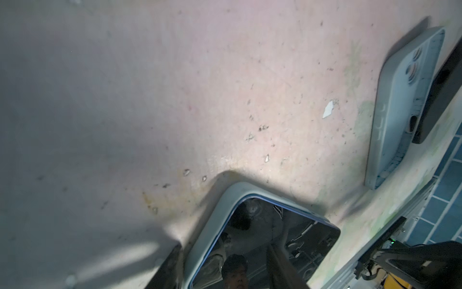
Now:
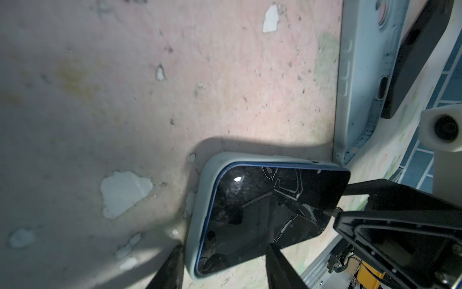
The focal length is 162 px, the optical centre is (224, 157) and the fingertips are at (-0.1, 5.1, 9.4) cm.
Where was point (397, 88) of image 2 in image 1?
[427, 121]
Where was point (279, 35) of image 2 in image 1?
[332, 116]
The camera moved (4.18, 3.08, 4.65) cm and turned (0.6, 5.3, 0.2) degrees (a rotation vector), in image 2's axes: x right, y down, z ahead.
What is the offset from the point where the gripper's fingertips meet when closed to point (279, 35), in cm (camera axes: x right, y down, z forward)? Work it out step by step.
Match in image 1: (332, 116)
Lens distortion: small
Without the rotation = (332, 116) rotated by (-0.6, -5.3, -0.2) degrees = (311, 120)
Disparity in y = 120 - 35 = 85 px
Pixels from centre = 120 - 157 = -37 px
Depth = (focal length · move down - pixels from centre · move ahead) / disparity = (162 · 3.08 - (-37) · 4.65) / 85 = (498.96 - (-172.05)) / 85 = 671.01 / 85 = 7.9 cm
Right of the camera ≈ 2.7 cm
Down from the camera ≈ -5.6 cm
Offset = (right, down, depth) - fingertips = (2.7, -5.6, 7.9) - (-0.1, 5.1, 9.4) = (2.8, -10.7, -1.5) cm
Between the fingers? no
